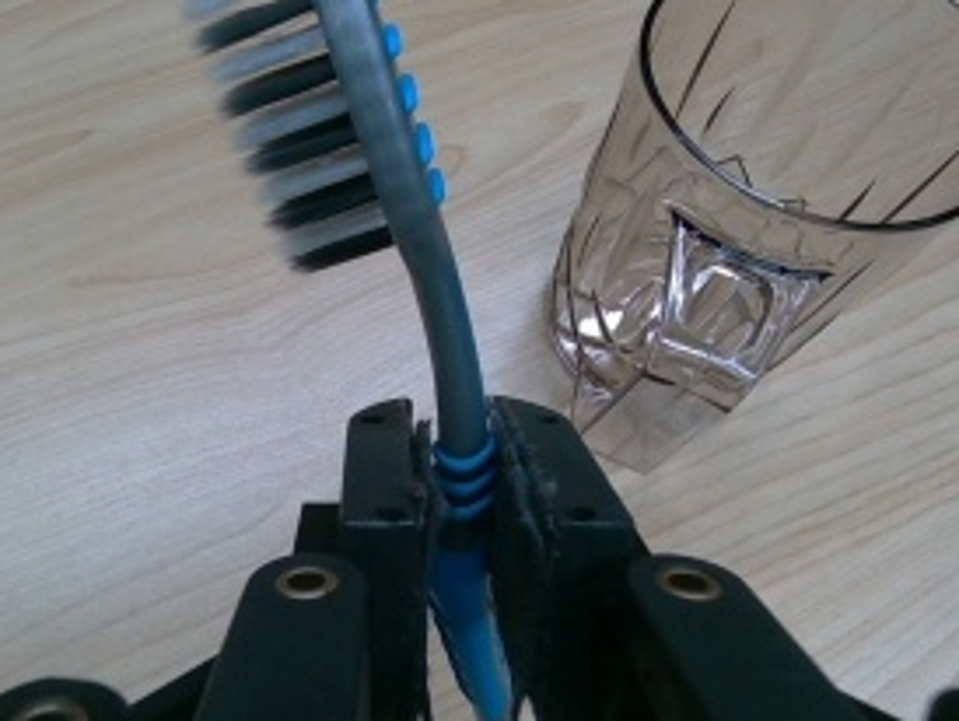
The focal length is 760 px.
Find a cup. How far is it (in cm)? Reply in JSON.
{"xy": [813, 131], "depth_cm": 20.4}
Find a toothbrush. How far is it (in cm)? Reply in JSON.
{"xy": [334, 218], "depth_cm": 8.4}
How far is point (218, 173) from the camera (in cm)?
26.0
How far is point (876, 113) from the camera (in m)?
0.19
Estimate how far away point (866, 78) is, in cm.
18.4
